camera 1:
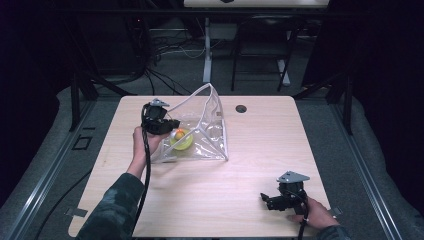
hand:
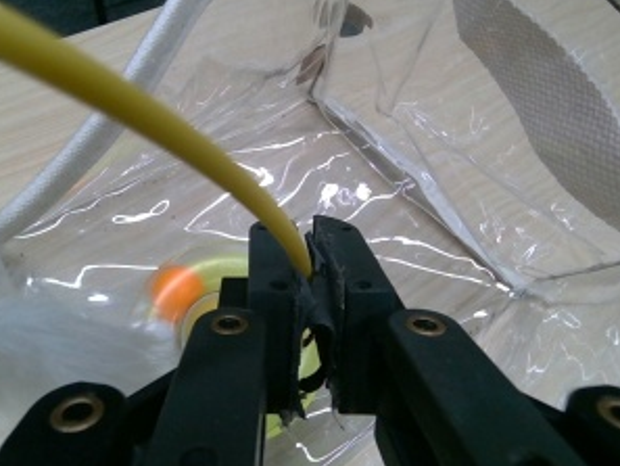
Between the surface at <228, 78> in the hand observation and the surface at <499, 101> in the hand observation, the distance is 8.6 in.
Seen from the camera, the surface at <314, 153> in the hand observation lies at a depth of 12.4 in.
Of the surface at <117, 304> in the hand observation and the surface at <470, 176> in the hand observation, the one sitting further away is the surface at <470, 176> in the hand observation.
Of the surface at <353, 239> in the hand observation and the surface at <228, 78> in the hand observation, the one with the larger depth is the surface at <228, 78> in the hand observation.
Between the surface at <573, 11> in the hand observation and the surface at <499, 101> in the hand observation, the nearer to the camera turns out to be the surface at <499, 101> in the hand observation.
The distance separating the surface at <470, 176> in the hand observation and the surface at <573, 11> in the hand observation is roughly 10.4 in.
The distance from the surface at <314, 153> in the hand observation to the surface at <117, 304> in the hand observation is 6.4 in.
